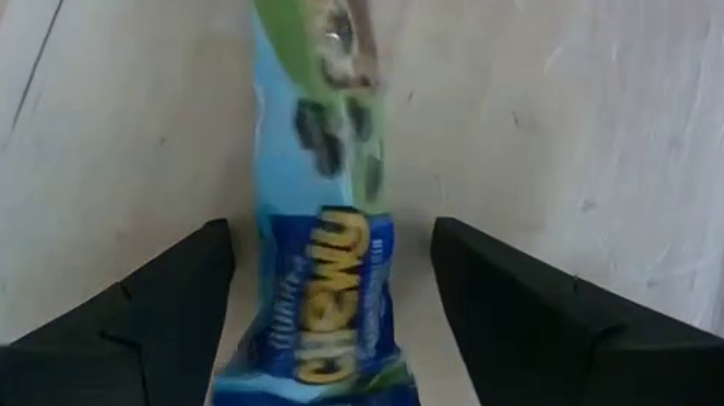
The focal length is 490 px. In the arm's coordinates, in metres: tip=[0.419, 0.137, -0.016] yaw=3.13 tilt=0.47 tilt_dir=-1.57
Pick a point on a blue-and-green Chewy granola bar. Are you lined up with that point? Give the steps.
Blue-and-green Chewy granola bar: at (321, 194)
Going straight down, the gripper lands at: (343, 246)
Error right in the picture ≈ -0.006 m
Error up in the picture ≈ 0.010 m
Picture right, in the arm's axes = (cos(yaw), sin(yaw)) = (cos(3.13), sin(3.13)) = (-1.000, 0.012)
Picture up, in the arm's axes = (-sin(yaw), cos(yaw)) = (-0.012, -1.000)
Move = error right · picture right + error up · picture up = -0.006 · (-1.000, 0.012) + 0.010 · (-0.012, -1.000) = (0.006, -0.010) m
Goal = tip + move = (0.419, 0.137) + (0.006, -0.010) = (0.425, 0.127) m
Distance to move = √(0.006² + (-0.010)²) = 0.012 m
Lined up (within 0.02 m)? 0.012 < 0.02, so yes
